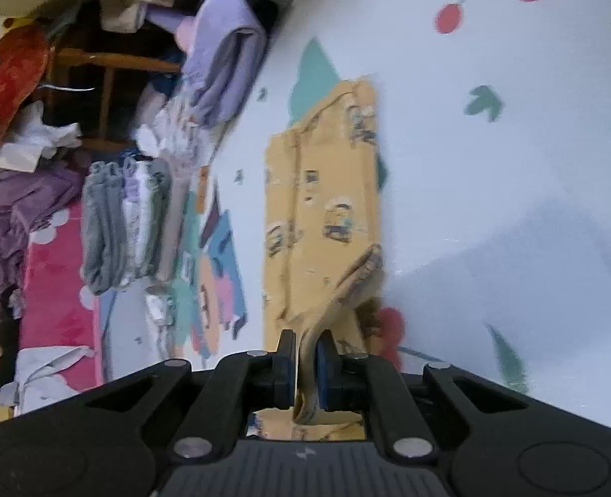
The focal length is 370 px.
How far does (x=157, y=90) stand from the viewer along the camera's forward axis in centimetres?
110.1

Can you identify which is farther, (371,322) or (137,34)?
(137,34)

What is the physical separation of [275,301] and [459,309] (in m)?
0.194

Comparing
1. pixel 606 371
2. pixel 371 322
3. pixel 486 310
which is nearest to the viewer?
pixel 606 371

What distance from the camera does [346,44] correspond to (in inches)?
11.71

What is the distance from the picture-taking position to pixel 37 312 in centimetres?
93.0

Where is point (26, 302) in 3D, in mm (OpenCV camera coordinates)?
(-871, 169, 928)

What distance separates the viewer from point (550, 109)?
0.148m

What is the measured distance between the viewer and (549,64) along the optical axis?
0.145 m

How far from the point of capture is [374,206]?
250mm

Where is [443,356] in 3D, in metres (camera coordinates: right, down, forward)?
(0.080, 0.062, 0.201)

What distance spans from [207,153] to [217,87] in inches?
7.13

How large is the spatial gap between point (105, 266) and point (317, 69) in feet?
1.935

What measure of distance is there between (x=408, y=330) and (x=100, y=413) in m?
0.197

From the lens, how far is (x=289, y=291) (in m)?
0.331

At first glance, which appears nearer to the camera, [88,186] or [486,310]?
[486,310]

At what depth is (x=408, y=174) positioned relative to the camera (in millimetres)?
234

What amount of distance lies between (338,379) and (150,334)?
88.5cm

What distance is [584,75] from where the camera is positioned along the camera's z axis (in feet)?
0.421

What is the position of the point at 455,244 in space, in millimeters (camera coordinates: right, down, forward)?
(85, -2, 200)

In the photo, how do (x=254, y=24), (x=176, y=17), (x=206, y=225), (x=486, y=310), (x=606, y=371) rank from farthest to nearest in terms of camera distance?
(x=176, y=17)
(x=206, y=225)
(x=254, y=24)
(x=486, y=310)
(x=606, y=371)

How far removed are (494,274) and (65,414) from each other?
0.189 meters

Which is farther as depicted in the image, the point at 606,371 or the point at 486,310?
the point at 486,310
